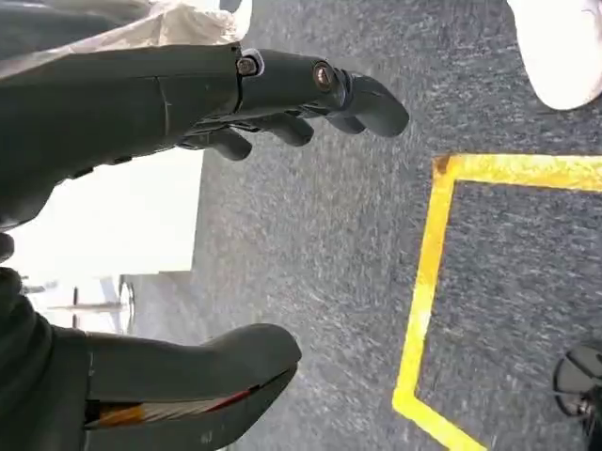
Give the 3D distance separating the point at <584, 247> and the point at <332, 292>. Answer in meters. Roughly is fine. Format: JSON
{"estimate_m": 0.61}

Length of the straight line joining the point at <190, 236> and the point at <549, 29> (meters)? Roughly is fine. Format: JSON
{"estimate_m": 1.67}

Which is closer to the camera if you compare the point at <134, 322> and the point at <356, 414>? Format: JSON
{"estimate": "point at <356, 414>"}

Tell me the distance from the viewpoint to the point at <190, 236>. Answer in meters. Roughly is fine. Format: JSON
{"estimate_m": 1.96}

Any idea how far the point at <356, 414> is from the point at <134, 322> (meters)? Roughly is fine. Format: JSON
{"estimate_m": 2.16}

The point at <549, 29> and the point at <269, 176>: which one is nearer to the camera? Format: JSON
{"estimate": "point at <549, 29>"}

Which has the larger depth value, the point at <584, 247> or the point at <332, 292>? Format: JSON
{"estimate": "point at <332, 292>"}

